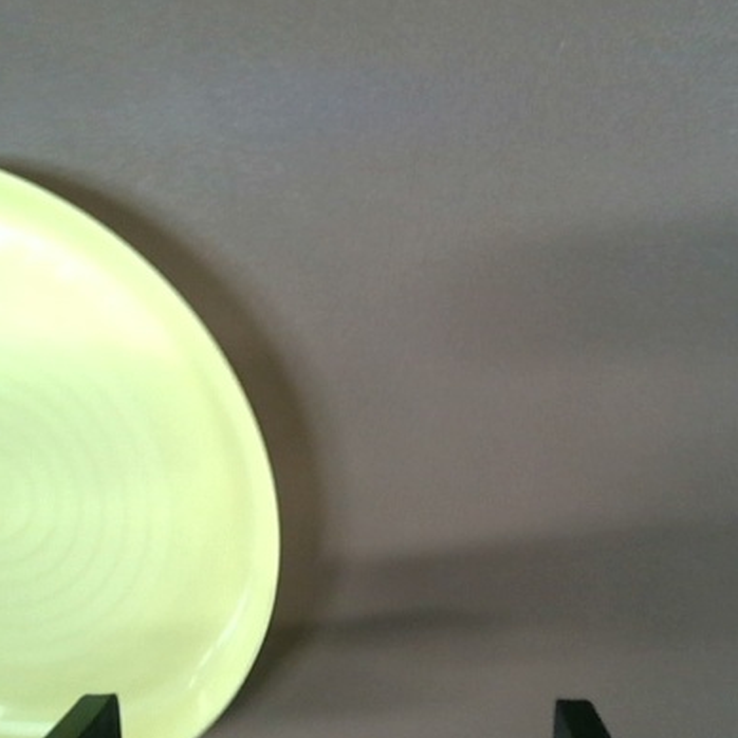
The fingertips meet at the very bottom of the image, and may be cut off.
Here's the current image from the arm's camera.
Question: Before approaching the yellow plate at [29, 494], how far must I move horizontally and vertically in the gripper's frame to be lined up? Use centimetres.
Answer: 9.1 centimetres to the left / 4.2 centimetres up.

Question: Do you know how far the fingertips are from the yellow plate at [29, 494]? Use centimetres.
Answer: About 11.1 centimetres.

